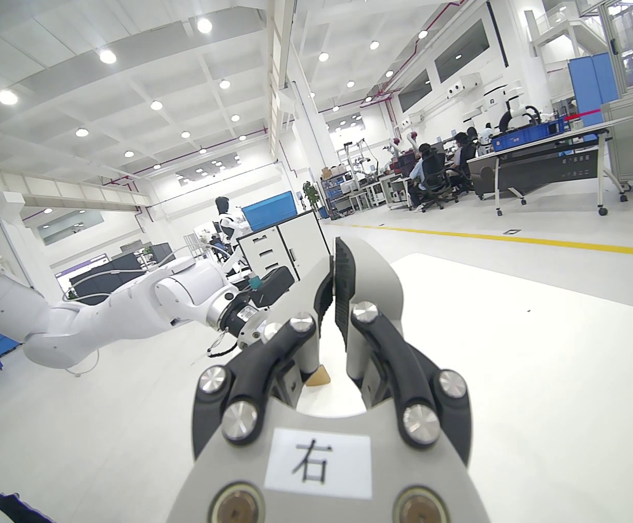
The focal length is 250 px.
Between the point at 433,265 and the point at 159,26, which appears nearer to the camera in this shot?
the point at 433,265

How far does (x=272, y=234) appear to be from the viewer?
2285mm

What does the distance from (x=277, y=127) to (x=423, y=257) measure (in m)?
5.819

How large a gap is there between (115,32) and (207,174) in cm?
380.8

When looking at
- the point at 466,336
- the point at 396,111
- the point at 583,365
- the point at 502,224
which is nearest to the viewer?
the point at 583,365

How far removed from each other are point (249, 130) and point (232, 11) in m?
3.380

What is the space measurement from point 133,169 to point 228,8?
460.0 centimetres

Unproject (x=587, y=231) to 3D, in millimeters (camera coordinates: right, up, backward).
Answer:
(2051, 226, -1674)

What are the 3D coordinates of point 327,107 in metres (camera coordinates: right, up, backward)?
(0.313, 4.038, -6.172)

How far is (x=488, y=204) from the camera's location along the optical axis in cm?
336.2

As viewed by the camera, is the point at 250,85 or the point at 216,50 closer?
the point at 216,50

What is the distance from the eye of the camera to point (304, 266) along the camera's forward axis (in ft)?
7.838

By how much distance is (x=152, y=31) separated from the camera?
265.5cm

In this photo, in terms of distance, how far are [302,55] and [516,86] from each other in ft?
11.214

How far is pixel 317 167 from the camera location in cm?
499.3

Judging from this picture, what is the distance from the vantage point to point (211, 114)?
16.140 feet

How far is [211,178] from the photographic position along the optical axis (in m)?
6.193

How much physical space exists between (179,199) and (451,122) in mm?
6981

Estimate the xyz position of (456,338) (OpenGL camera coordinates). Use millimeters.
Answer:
(213, -117, -366)

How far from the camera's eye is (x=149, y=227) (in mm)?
6093

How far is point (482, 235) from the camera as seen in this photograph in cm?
246.0

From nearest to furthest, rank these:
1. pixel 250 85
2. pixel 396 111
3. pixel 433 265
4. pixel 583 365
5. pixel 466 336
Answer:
pixel 583 365 < pixel 466 336 < pixel 433 265 < pixel 250 85 < pixel 396 111

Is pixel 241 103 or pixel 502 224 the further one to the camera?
pixel 241 103
